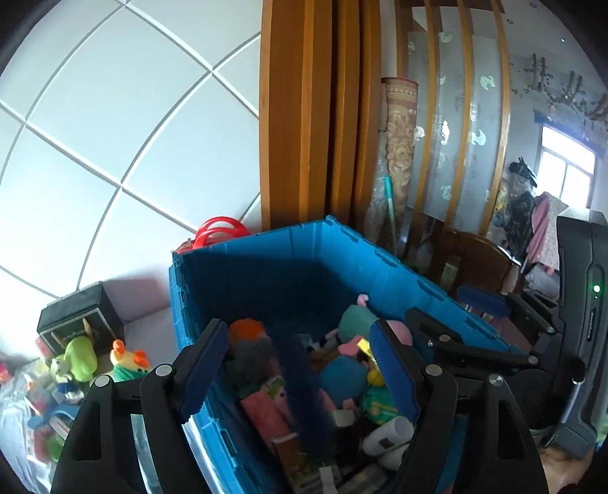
Please tell me the depth of pixel [377, 197] as seen from the camera.
Options: 1017 mm | 590 mm | 1756 mm
1017 mm
Is pixel [401, 280] less than 210 mm from the camera?
Options: Yes | No
No
What's the distance from my viewpoint to pixel [273, 306]?
Options: 403 mm | 643 mm
643 mm
What's the front-to-back distance from pixel [356, 418] to pixel [249, 358], relative to the camera?
Options: 153 mm | 653 mm | 74 mm | 317 mm
153 mm
Estimate depth: pixel [276, 69].
Options: 336 mm | 758 mm | 505 mm | 224 mm
505 mm
Range to pixel [320, 349]?
Options: 350 mm | 512 mm
512 mm
